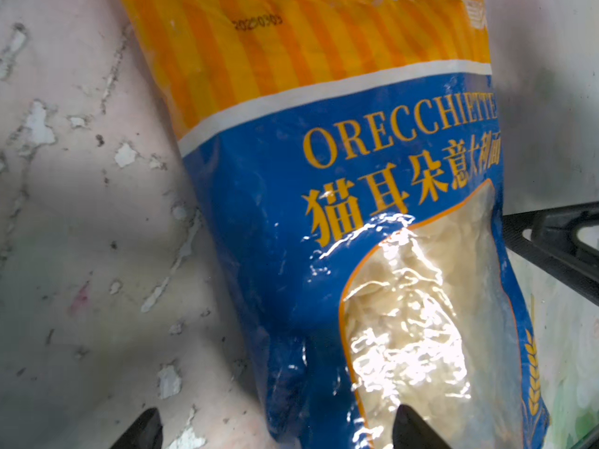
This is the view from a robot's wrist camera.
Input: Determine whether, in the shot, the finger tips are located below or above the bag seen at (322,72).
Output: Below.
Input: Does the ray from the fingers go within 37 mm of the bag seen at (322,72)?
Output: No.
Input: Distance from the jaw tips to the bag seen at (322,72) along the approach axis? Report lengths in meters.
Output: Roughly 0.054 m.
